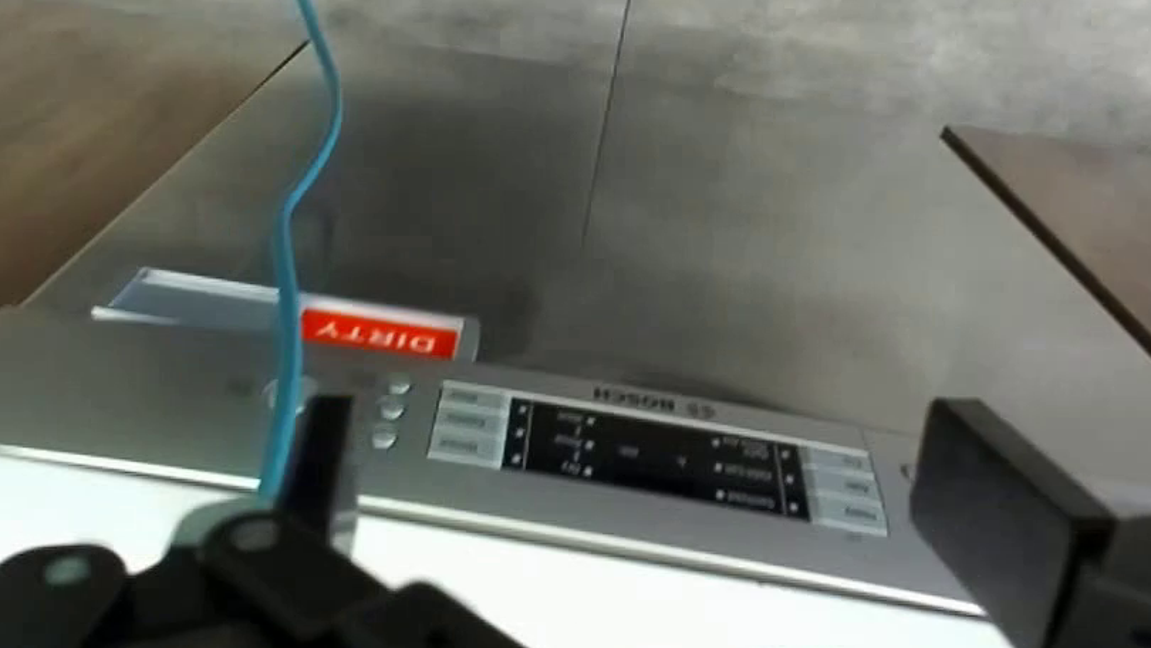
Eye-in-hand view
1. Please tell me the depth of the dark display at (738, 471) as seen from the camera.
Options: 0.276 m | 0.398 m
0.398 m
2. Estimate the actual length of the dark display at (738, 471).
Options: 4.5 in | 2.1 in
4.5 in
